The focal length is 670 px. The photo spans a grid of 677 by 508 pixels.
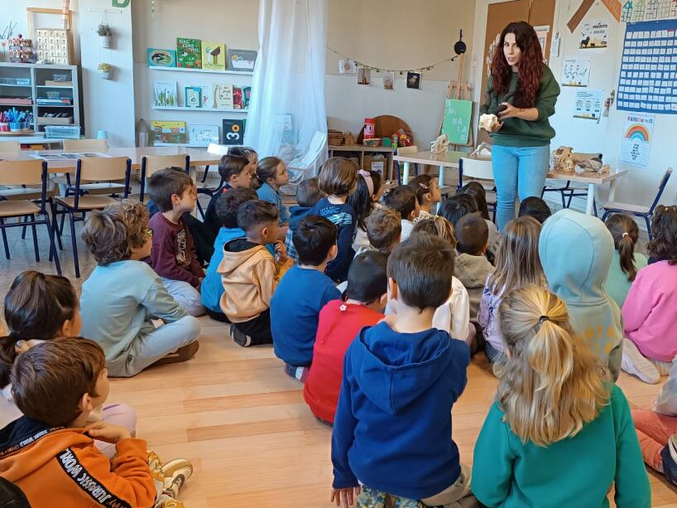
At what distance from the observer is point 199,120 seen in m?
7.84

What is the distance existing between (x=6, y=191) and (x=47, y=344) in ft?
12.2

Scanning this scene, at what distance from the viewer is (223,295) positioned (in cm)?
312

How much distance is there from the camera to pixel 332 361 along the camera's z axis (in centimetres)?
225

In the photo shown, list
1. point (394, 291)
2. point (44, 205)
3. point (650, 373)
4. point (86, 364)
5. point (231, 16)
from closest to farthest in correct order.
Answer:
1. point (86, 364)
2. point (394, 291)
3. point (650, 373)
4. point (44, 205)
5. point (231, 16)

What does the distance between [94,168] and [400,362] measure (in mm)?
3270

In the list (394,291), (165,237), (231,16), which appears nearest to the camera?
(394,291)

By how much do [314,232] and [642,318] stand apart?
156 centimetres

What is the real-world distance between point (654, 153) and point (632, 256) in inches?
134

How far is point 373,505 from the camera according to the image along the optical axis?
1.77 metres

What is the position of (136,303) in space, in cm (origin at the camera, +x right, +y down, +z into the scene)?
(-81, 20, 271)

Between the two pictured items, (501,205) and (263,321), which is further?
(501,205)

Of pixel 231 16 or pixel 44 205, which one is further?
pixel 231 16

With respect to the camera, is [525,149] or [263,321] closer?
[263,321]

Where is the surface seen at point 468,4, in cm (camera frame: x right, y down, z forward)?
(165, -318, 840)

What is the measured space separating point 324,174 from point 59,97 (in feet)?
15.6

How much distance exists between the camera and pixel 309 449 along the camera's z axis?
228 cm

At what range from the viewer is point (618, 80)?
632cm

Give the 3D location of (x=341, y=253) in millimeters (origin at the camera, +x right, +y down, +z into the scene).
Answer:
(16, -5, 3456)

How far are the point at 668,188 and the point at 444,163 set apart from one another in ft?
7.29

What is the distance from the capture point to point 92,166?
14.0 ft

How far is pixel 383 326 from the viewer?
171cm

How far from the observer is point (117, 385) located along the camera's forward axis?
271 cm
